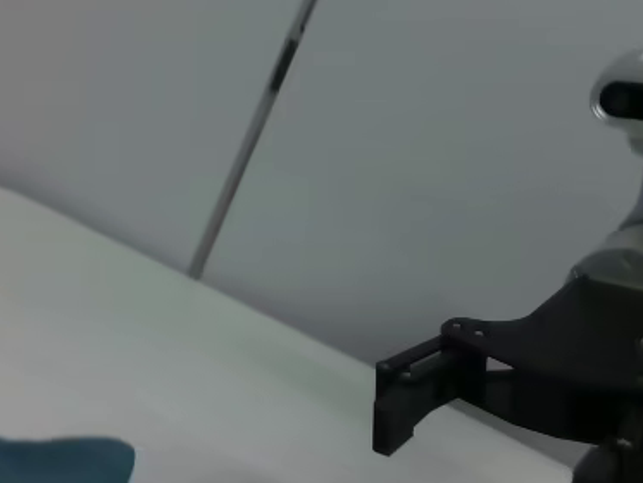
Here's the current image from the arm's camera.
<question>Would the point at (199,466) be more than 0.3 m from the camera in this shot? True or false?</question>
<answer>true</answer>
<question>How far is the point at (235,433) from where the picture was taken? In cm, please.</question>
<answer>60.9 cm from the camera.</answer>
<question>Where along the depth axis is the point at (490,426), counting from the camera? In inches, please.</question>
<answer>It's 32.0 in away.</answer>
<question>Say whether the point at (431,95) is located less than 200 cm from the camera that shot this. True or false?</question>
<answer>true</answer>
